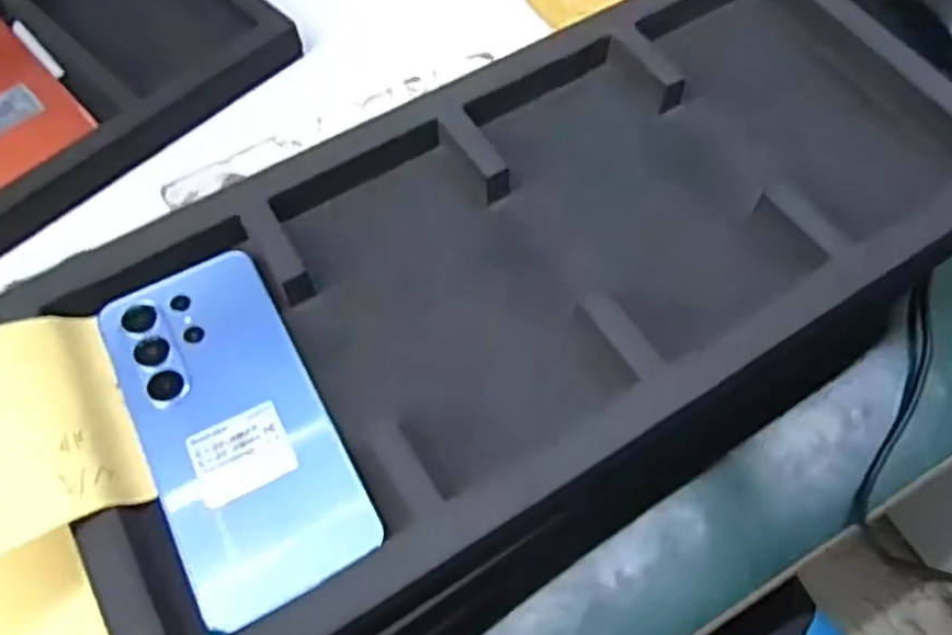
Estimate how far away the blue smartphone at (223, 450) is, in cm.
34.4
